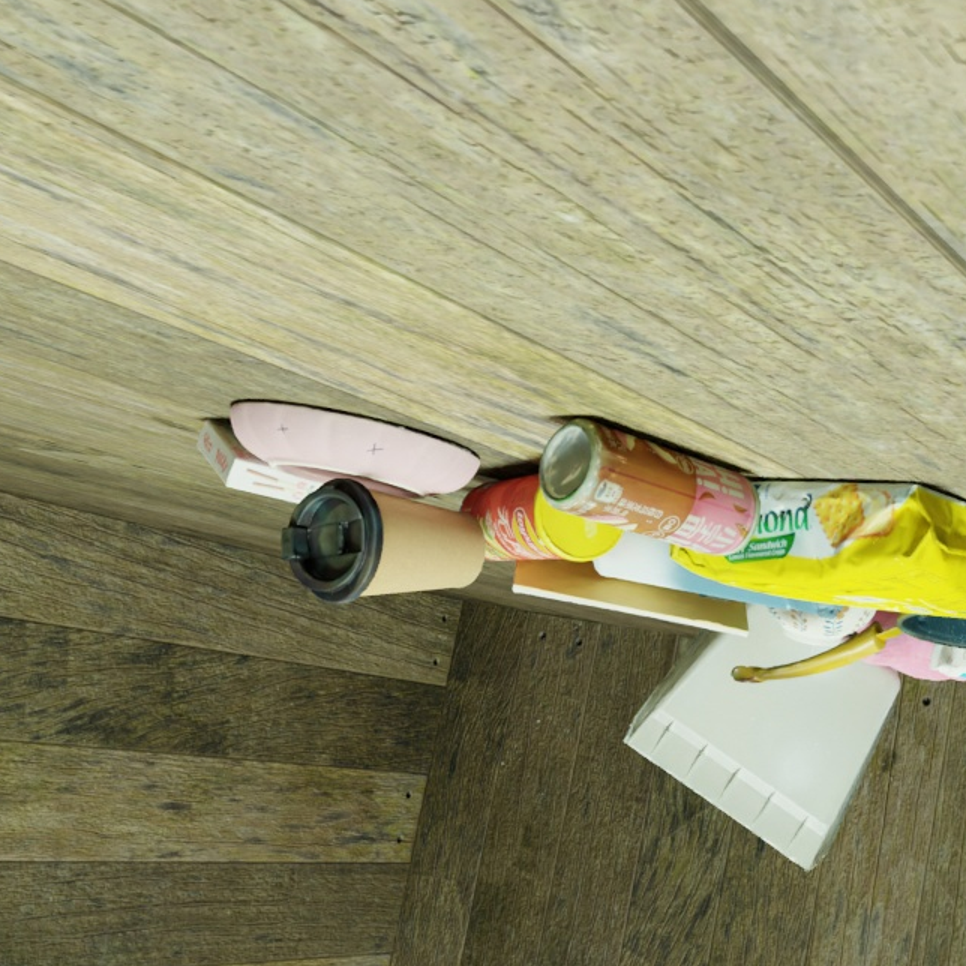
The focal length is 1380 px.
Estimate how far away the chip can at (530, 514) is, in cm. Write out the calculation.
Opposite edges: (480, 527), (622, 531)
Real span across the line of sight ≈ 11.2 cm
Span in pixels = √((622 − 480)² + (531 − 527)²) = 142 px
Distance from the camera = focal length × real span / span in pixels = 1380 × 11.2 / 142 = 108.8 cm
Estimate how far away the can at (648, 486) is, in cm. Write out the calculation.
Opposite edges: (542, 456), (756, 520)
Real span across the line of sight ≈ 14.0 cm
Span in pixels = √((756 − 542)² + (520 − 456)²) = 223 px
Distance from the camera = focal length × real span / span in pixels = 1380 × 14.0 / 223 = 86.6 cm
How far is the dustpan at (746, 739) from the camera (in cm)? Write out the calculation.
Opposite edges: (669, 672), (857, 788)
Real span across the line of sight ≈ 22.2 cm
Span in pixels = √((857 − 669)² + (788 − 672)²) = 221 px
Distance from the camera = focal length × real span / span in pixels = 1380 × 22.2 / 221 = 138.6 cm
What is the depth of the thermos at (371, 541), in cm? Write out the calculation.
Opposite edges: (282, 552), (480, 528)
Real span across the line of sight ≈ 15.2 cm
Span in pixels = √((480 − 282)² + (552 − 528)²) = 199 px
Distance from the camera = focal length × real span / span in pixels = 1380 × 15.2 / 199 = 105.4 cm
